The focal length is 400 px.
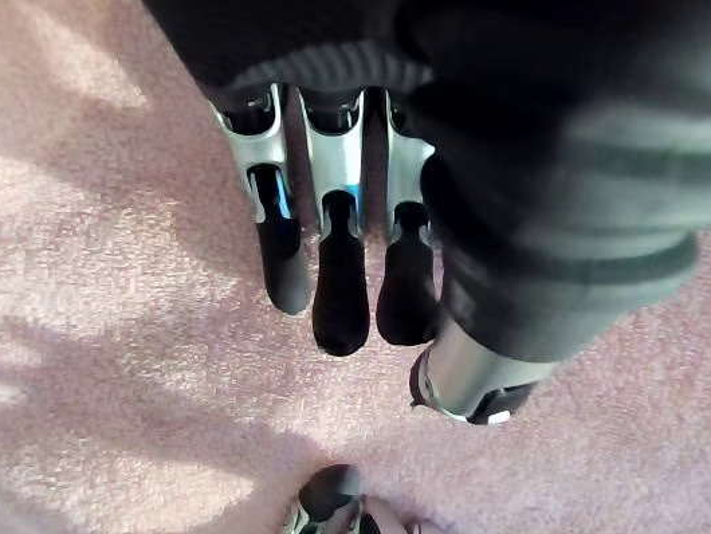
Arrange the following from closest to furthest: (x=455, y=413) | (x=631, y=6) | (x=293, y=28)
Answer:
1. (x=631, y=6)
2. (x=293, y=28)
3. (x=455, y=413)

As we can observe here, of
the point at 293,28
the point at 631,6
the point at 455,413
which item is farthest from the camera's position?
the point at 455,413

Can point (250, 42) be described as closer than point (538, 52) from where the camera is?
No

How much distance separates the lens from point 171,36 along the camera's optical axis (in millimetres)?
71

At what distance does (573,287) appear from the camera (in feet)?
0.168

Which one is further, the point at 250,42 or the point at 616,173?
the point at 250,42

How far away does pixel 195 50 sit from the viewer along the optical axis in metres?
0.070

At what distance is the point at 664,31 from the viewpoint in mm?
38

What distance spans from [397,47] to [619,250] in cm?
4.2

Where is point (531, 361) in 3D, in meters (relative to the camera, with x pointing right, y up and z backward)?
(0.029, -0.016, -0.065)

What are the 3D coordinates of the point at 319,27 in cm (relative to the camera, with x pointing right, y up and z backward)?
(-0.5, 3.6, -6.1)

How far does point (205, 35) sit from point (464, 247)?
5.3 centimetres

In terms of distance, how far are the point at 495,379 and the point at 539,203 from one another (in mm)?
36

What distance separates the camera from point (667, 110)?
40 mm

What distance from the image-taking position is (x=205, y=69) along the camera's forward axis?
74 mm

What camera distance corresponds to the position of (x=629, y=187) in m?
0.044

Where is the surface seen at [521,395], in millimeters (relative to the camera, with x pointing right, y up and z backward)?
(32, -25, -77)

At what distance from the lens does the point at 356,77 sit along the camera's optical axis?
0.237 feet

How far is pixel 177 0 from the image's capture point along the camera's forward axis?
0.204 feet

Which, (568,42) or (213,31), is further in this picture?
(213,31)

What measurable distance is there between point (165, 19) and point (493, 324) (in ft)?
0.238
